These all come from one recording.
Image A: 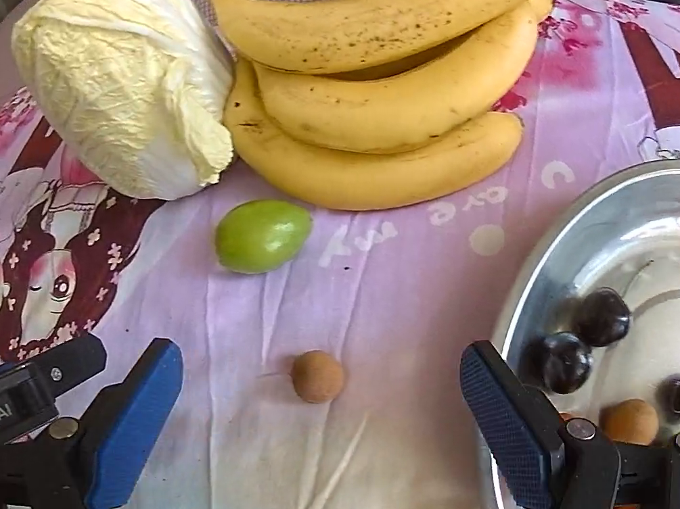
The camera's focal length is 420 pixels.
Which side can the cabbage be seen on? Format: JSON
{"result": "left"}
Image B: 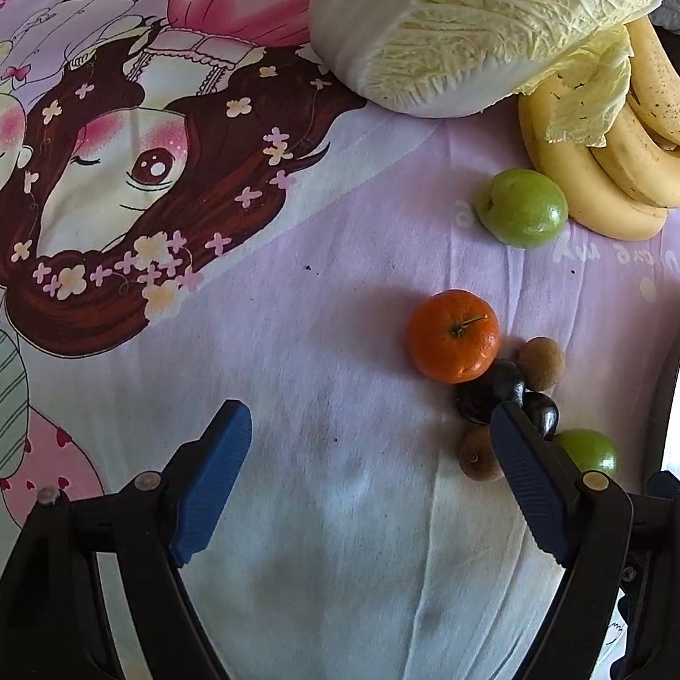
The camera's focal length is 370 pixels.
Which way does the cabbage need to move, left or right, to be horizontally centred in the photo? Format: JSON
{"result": "left"}
